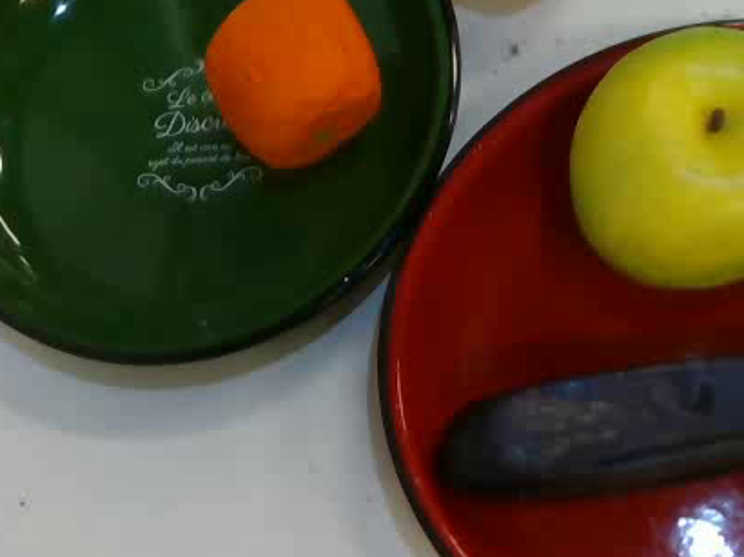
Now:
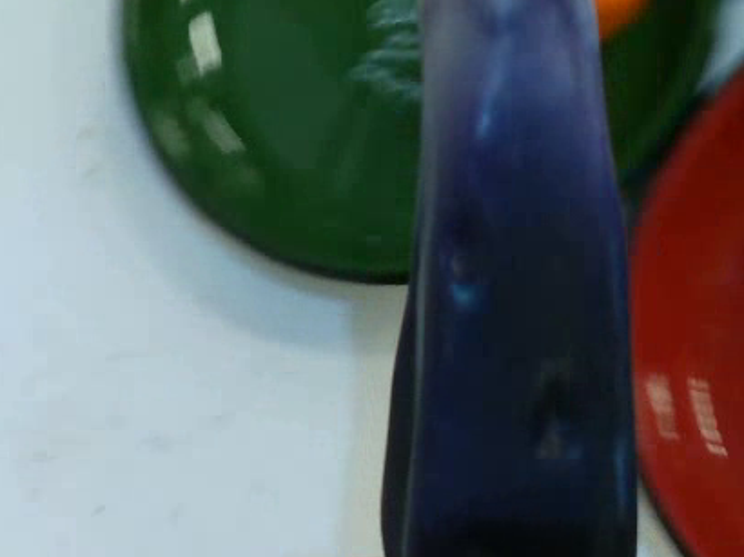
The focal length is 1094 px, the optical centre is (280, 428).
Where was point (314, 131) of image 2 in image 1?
[101, 235]
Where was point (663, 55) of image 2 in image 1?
[405, 147]
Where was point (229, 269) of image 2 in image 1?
[26, 368]
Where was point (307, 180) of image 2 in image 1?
[97, 279]
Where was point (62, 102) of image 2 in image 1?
out of view
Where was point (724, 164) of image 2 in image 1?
[465, 233]
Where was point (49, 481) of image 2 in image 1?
out of view
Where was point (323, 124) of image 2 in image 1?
[110, 228]
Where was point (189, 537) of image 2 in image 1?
out of view
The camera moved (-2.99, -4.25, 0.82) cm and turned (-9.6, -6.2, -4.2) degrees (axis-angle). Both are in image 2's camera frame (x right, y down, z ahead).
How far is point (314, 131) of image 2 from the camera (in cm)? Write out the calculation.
Same point in image 1: (101, 235)
Lens distortion: small
With the camera's turn undone = (101, 235) rotated by (9.6, 6.2, 4.2) degrees = (238, 33)
Parallax in y = 33 - 131 = -98 px
Pixels from centre = 33 - 428 = -395 px
Depth = (focal length * move down - pixels from centre * move ahead) / parallax = (1094 * (-4.25) - (-395) * 0.82) / (-98) = (-4649.5 - (-323.9)) / (-98) = -4325.6 / (-98) = 44.1 cm
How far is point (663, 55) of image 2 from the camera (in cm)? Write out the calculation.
Same point in image 1: (405, 147)
Lens distortion: small
With the camera's turn undone = (405, 147) rotated by (9.6, 6.2, 4.2) degrees = (568, -52)
Parallax in y = -52 - 55 = -107 px
Pixels from centre = -52 - 428 = -480 px
Depth = (focal length * move down - pixels from centre * move ahead) / parallax = (1094 * (-4.25) - (-480) * 0.82) / (-107) = (-4649.5 - (-393.6)) / (-107) = -4255.9 / (-107) = 39.8 cm
